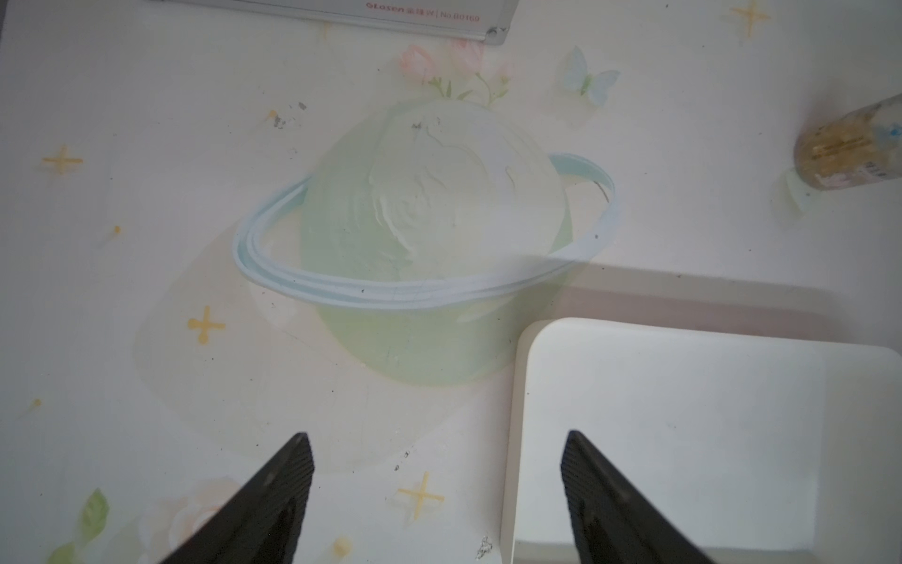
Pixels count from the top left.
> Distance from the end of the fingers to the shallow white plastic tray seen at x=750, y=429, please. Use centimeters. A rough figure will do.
My estimate: 28 cm.
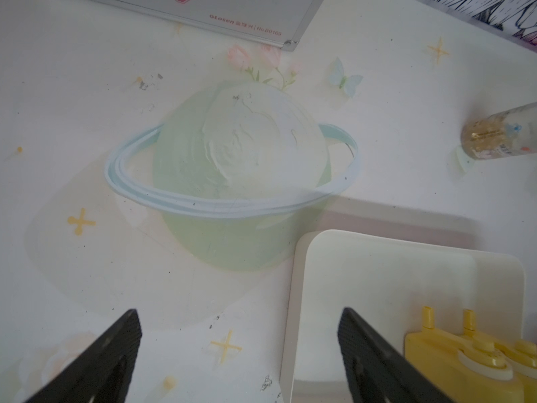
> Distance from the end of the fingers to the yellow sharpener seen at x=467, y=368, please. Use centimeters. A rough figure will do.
My estimate: 25 cm.
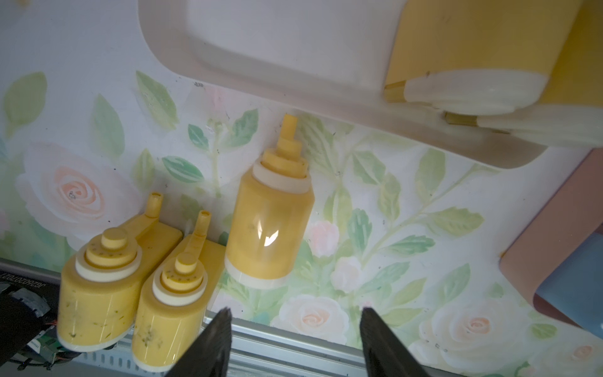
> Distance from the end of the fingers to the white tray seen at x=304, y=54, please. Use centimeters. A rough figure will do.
My estimate: 16 cm.
